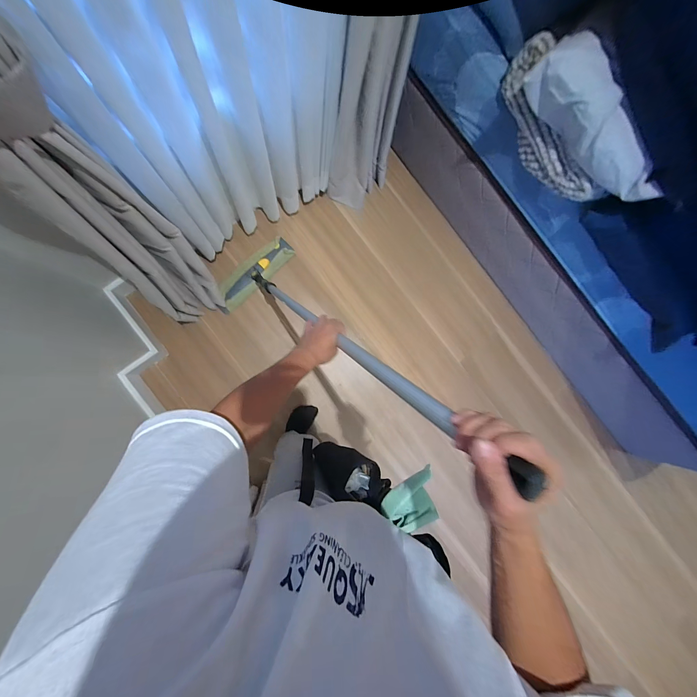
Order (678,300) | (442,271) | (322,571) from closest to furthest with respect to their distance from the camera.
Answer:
1. (322,571)
2. (678,300)
3. (442,271)

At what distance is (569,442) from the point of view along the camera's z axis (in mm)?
1281

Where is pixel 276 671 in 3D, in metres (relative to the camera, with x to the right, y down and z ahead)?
(-0.035, 0.156, 0.144)

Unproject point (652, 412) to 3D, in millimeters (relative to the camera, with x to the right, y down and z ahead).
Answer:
(1095, 232, 1068)

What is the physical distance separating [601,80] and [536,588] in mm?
971

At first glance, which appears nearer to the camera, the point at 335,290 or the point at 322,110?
the point at 322,110

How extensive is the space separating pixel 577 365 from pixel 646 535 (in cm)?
81.6

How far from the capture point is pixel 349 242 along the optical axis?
130.9 centimetres

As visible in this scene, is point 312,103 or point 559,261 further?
point 559,261

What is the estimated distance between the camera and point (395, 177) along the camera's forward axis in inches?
55.03

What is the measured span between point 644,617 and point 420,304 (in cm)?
167.0

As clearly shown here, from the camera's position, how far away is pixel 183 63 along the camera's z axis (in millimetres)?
591

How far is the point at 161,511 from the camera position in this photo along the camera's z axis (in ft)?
0.587

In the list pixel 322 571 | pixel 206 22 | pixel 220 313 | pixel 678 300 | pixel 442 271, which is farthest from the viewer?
pixel 442 271

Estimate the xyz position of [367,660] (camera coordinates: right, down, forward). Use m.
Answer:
(0.011, 0.189, 0.180)

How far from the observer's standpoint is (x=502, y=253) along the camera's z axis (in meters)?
1.197

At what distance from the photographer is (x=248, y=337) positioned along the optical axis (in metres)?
1.257

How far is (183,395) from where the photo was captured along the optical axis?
1194mm

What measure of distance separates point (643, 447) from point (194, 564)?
1.674 metres

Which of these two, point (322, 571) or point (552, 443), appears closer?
point (322, 571)

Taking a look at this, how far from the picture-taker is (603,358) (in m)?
1.118

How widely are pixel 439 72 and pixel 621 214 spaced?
70.0cm

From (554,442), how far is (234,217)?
163.2cm
